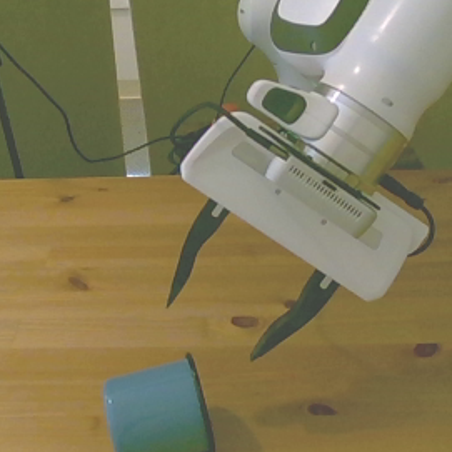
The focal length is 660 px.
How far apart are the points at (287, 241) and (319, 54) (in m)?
0.15
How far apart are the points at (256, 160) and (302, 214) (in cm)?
5.7
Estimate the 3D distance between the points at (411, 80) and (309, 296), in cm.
18.9
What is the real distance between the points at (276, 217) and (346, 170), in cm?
6.9
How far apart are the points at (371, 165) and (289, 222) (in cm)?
7.9
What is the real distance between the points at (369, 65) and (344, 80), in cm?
2.1
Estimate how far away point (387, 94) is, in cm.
49.1
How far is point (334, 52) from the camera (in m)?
0.52
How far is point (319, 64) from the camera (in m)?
0.54
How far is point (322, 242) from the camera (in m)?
0.53
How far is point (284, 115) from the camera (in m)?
0.51
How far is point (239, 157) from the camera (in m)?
0.53
